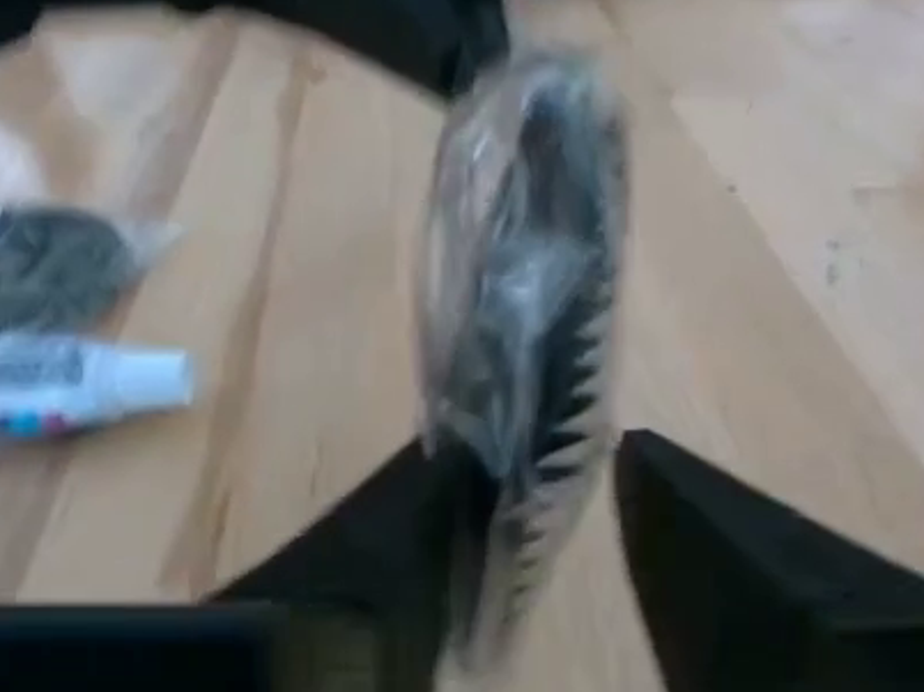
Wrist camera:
Suppose a check flags an error unless the white cap seen at (x=150, y=375) sits left of the gripper from the camera's view. Would the check pass?
A: no
B: yes
B
Measuring x from the photo's centre, increasing to the left, is the white cap seen at (x=150, y=375)'s horizontal error positive or negative?
A: positive
B: negative
A
